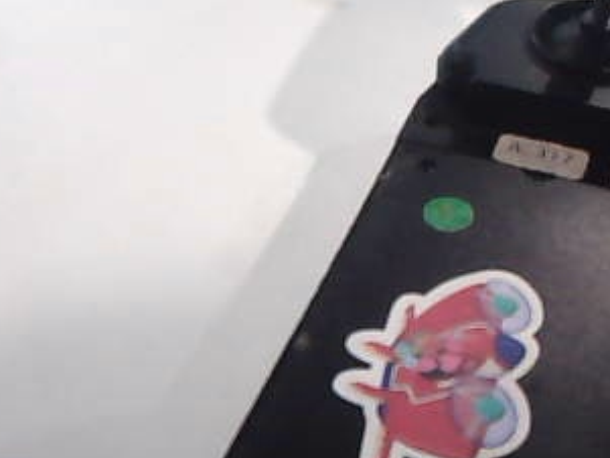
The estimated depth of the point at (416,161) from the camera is 7.8 inches.
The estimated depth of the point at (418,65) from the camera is 10.5 inches.
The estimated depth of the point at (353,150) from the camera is 9.5 inches.
